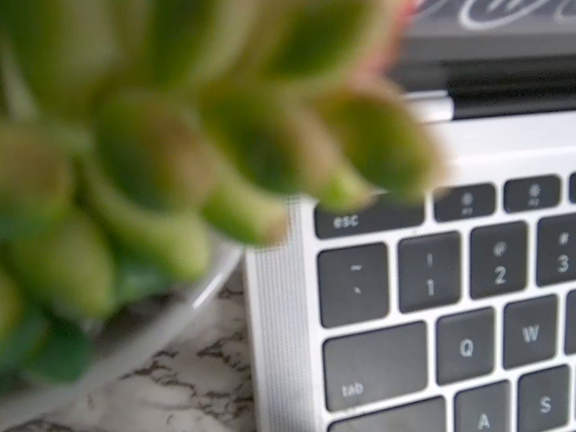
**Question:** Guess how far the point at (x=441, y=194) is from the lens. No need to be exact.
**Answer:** 11 centimetres

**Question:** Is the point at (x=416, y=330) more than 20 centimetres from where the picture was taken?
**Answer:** no

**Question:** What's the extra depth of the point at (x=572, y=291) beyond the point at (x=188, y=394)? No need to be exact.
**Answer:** 3 centimetres

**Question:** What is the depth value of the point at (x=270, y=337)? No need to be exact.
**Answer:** 9 centimetres

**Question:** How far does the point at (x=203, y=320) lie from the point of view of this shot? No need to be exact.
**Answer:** 9 centimetres

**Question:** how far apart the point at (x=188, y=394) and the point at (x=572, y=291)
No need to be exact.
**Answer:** 10 centimetres

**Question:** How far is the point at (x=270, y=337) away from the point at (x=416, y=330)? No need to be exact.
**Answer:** 4 centimetres

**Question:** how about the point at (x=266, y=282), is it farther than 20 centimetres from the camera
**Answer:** no

